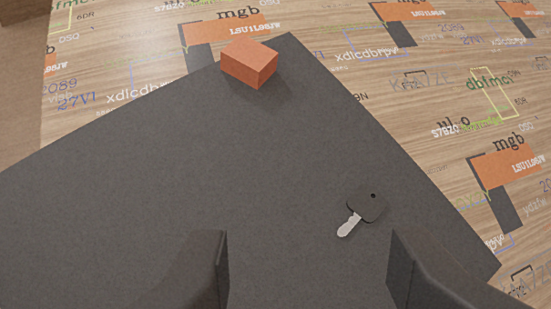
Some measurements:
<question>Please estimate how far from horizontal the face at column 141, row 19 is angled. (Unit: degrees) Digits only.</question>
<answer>0</answer>
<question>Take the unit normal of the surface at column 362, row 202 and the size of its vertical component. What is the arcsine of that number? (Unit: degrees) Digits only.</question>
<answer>90</answer>
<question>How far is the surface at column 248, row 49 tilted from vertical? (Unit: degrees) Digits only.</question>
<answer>90</answer>
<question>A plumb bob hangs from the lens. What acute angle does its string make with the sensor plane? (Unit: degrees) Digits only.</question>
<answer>59</answer>
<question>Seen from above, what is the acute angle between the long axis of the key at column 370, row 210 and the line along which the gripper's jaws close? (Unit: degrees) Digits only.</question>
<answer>47</answer>
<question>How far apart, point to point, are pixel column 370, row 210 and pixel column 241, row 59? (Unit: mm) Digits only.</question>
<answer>155</answer>
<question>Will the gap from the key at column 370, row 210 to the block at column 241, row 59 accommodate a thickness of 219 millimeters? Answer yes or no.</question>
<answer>no</answer>
